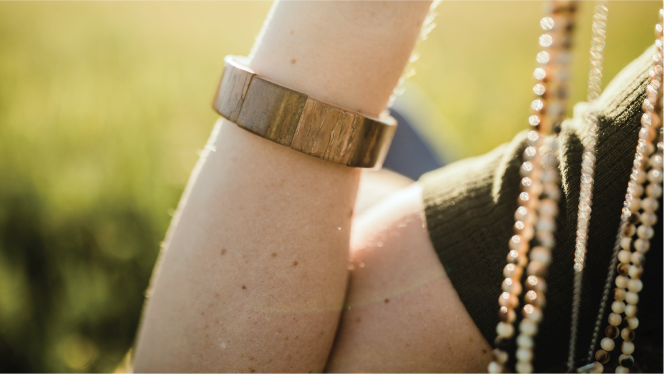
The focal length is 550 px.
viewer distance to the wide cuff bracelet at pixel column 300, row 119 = 8.3 in.
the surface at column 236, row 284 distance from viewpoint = 8.6 in.
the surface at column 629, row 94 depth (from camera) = 8.1 in.
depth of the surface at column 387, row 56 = 8.6 in.
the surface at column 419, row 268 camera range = 9.0 in.
